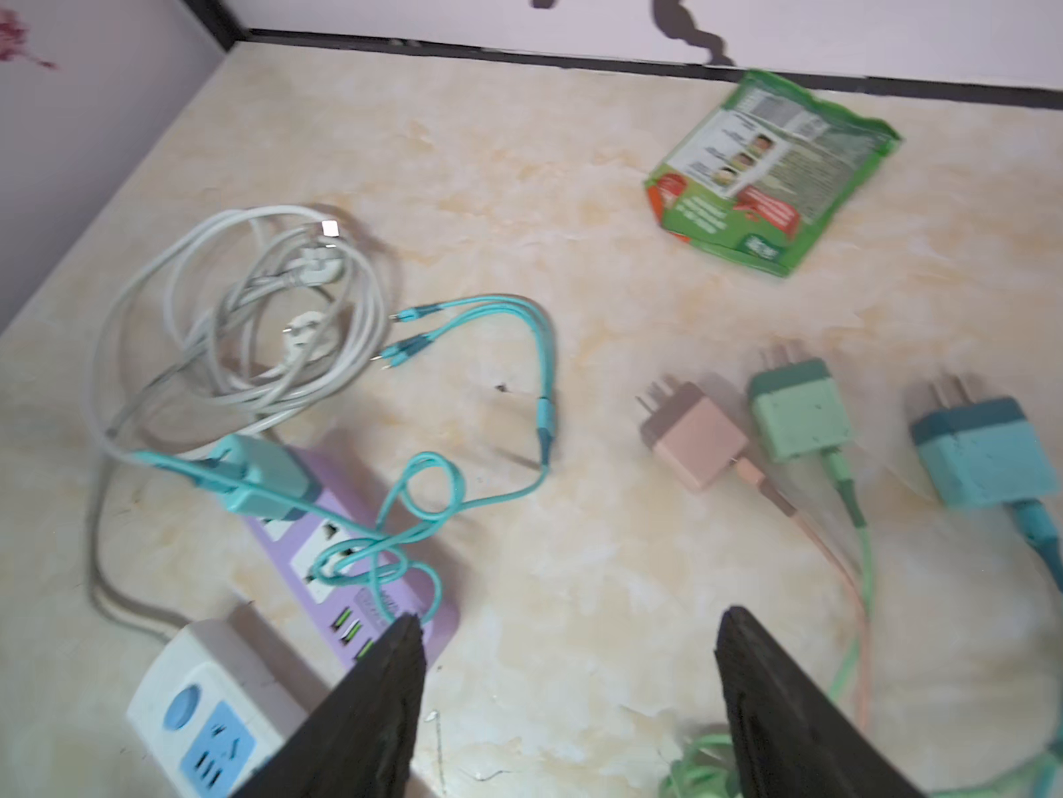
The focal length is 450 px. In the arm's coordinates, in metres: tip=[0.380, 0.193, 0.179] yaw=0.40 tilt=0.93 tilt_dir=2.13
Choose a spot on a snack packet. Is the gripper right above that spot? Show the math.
Snack packet: pixel (771, 173)
Where the gripper would land: (628, 617)
Gap right in the picture ≈ 0.119 m
Gap up in the picture ≈ 0.263 m
Picture right, in the arm's axes = (cos(yaw), sin(yaw)) = (cos(0.40), sin(0.40)) = (0.921, 0.389)
Picture up, in the arm's axes = (-sin(yaw), cos(yaw)) = (-0.389, 0.921)
Move = gap right × picture right + gap up × picture up = 0.119 × (0.921, 0.389) + 0.263 × (-0.389, 0.921) = (0.007, 0.289) m
New position = tip + move = (0.380, 0.193) + (0.007, 0.289) = (0.387, 0.482) m
Distance to move = √(0.007² + 0.289²) = 0.289 m
Lined up (within 0.02 m)? 0.289 ≥ 0.02, so no
